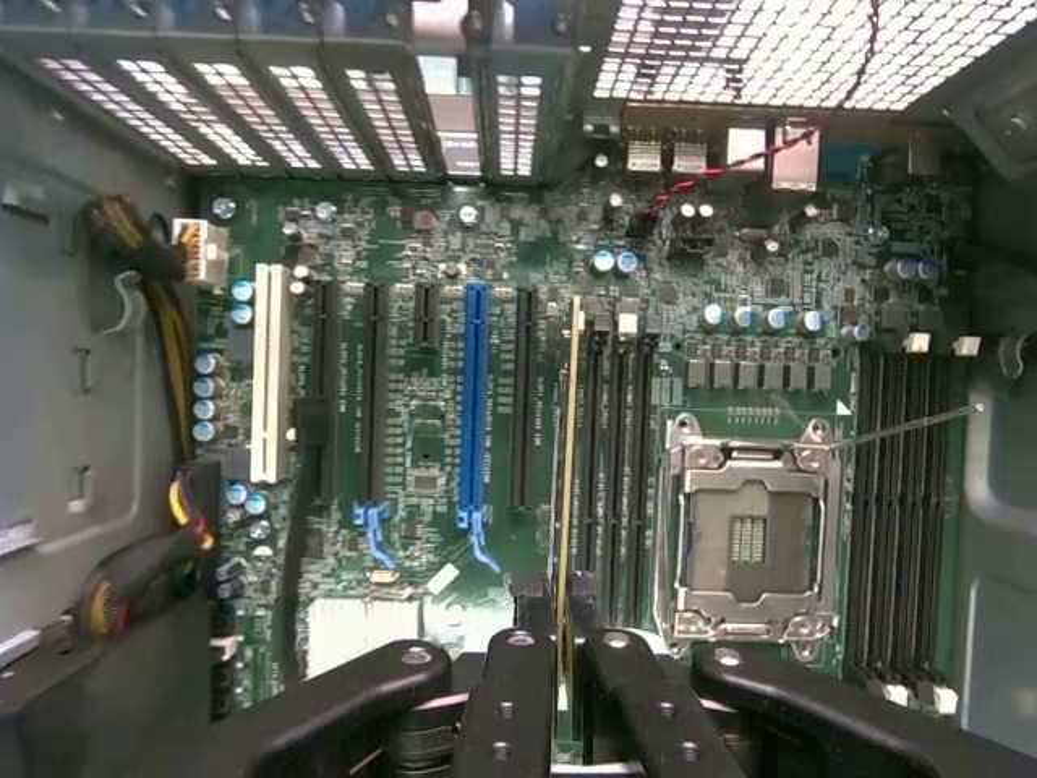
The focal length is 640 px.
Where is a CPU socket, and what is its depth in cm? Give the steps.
Position in the image: (747, 527)
Endpoints: (742, 639), (751, 442)
Apparent span = sqrt((751 - 742)^2 + (639 - 442)^2) = 197 px
Actual span ≈ 8.3 cm
Depth = focal length * actual span / apparent span = 640 * 8.3 / 197 = 27.0 cm
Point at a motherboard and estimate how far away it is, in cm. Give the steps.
Position in the image: (470, 389)
Endpoints: (200, 444), (916, 417)
Apparent span = sqrt((916 - 200)^2 + (444 - 417)^2) = 717 px
Actual span ≈ 29.9 cm
Depth = focal length * actual span / apparent span = 640 * 29.9 / 717 = 26.7 cm
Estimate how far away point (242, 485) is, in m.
0.260
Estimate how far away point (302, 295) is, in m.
0.258
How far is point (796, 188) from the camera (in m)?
0.238
